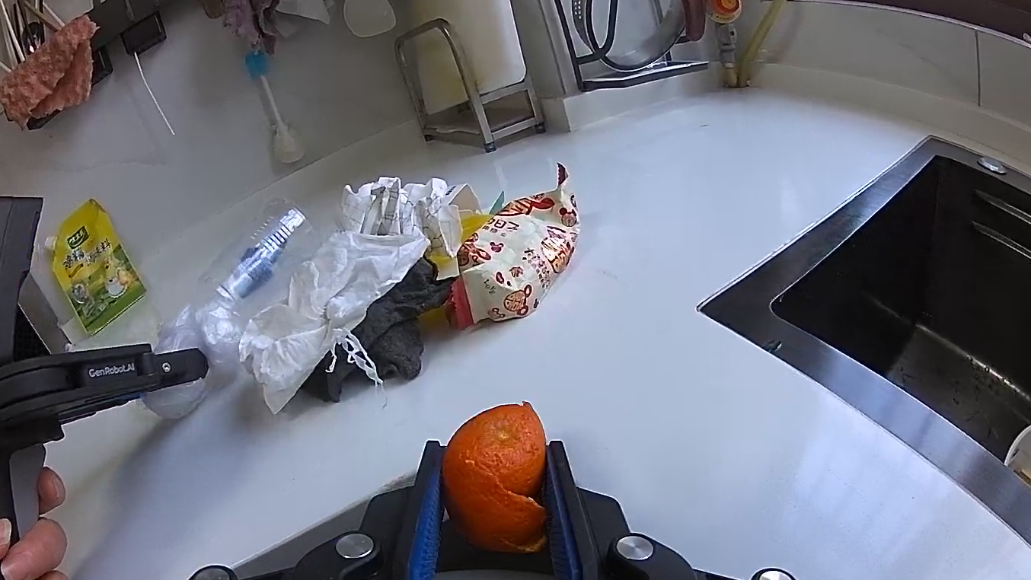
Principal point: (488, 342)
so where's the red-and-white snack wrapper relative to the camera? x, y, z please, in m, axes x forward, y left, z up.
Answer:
[0.225, -0.010, 0.045]
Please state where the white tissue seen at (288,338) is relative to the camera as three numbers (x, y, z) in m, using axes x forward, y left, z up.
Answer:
[0.198, 0.092, 0.006]
